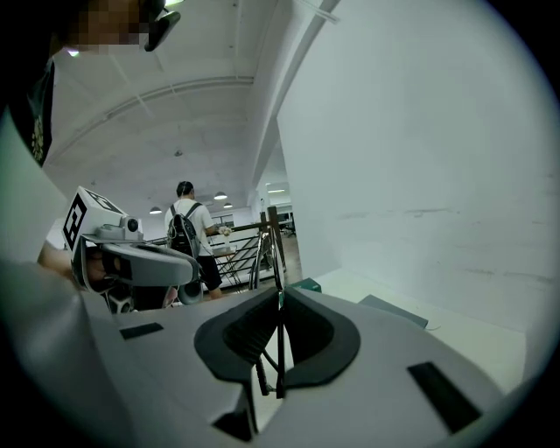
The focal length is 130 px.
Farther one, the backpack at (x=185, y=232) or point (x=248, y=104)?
point (x=248, y=104)
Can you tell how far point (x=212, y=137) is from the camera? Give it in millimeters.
3202
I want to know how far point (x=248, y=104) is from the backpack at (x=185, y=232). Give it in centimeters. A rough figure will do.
296
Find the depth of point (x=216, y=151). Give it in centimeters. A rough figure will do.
391
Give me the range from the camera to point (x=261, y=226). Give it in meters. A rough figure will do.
2.46
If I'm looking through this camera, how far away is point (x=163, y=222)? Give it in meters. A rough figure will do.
5.15
